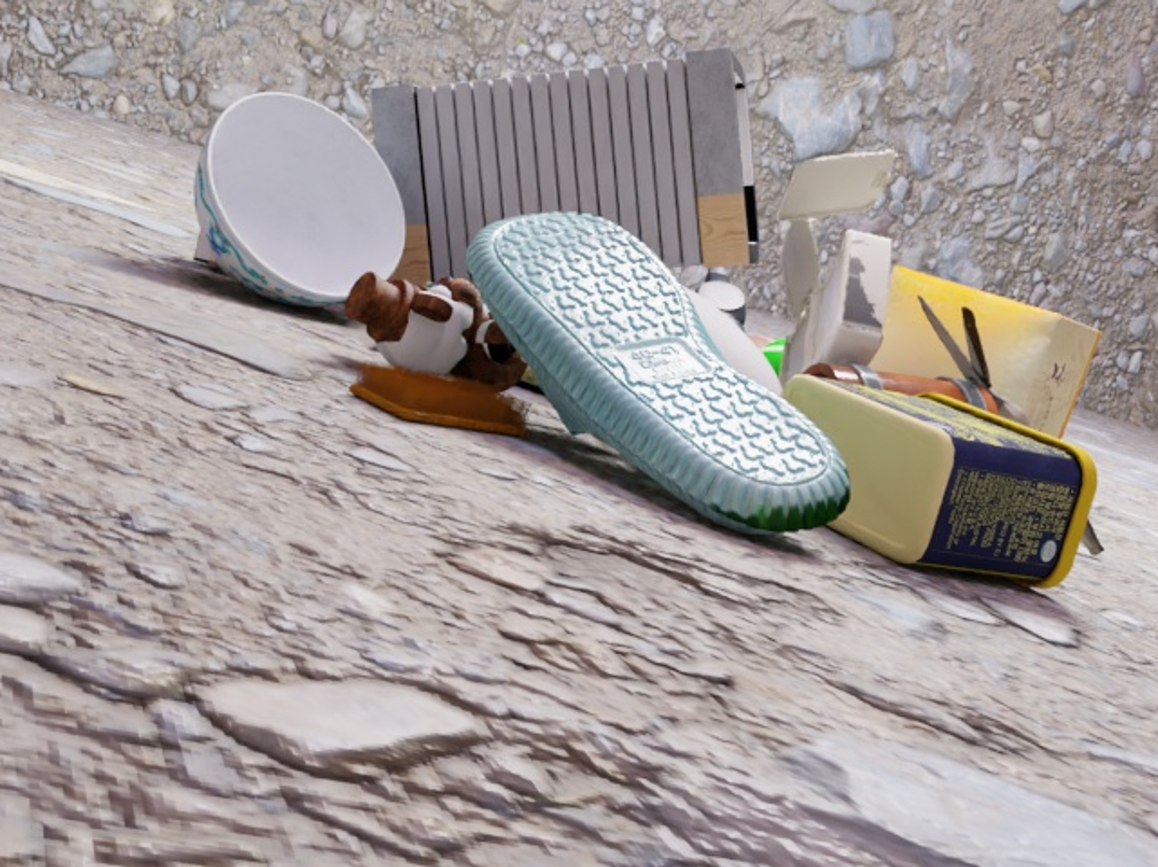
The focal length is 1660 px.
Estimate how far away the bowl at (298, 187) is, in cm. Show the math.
Edge pixels: (298, 95), (298, 306)
Physical span ≈ 13.4 cm
Span in pixels = 306 - 95 = 211 px
Distance from the camera = focal length * physical span / span in pixels = 1660 * 13.4 / 211 = 105.4 cm
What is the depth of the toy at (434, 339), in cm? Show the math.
Edge pixels: (345, 311), (515, 349)
Physical span ≈ 9.5 cm
Span in pixels = sqrt((515 - 345)^2 + (349 - 311)^2) = 174 px
Distance from the camera = focal length * physical span / span in pixels = 1660 * 9.5 / 174 = 90.6 cm
